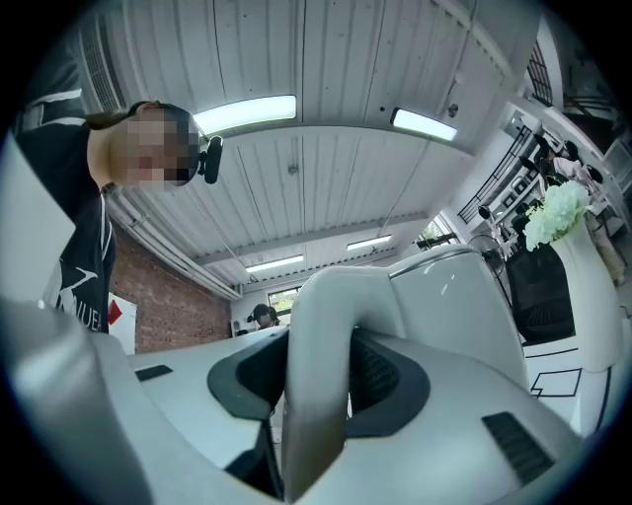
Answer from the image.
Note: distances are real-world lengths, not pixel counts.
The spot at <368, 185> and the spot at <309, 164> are 111.9 cm apart.
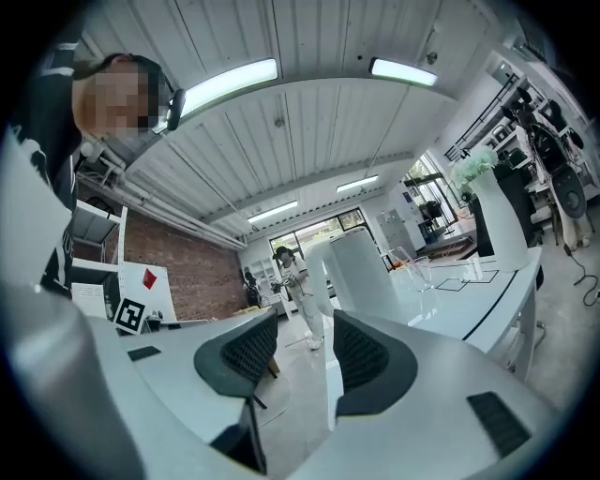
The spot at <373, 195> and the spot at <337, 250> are 500.3 cm apart.
